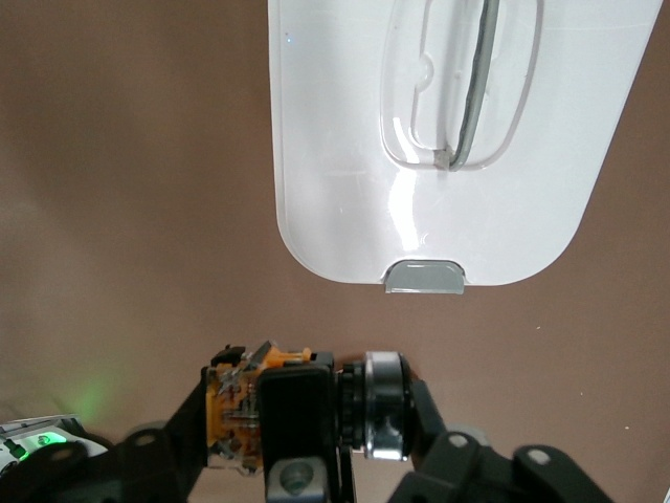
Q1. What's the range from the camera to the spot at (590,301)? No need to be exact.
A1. 54 centimeters

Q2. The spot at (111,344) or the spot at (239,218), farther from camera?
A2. The spot at (111,344)

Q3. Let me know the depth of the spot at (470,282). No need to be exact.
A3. 33 centimeters

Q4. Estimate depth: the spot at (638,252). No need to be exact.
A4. 50 centimeters

